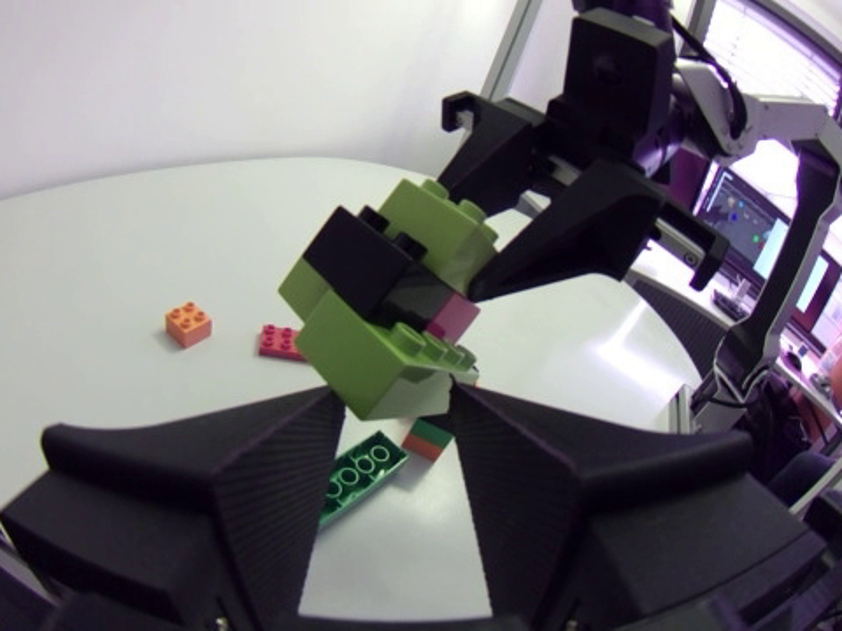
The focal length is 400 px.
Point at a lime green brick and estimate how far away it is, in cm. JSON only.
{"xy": [442, 225], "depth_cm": 11.2}
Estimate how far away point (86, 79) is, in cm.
40.1
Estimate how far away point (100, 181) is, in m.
0.49
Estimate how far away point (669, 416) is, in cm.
44.6
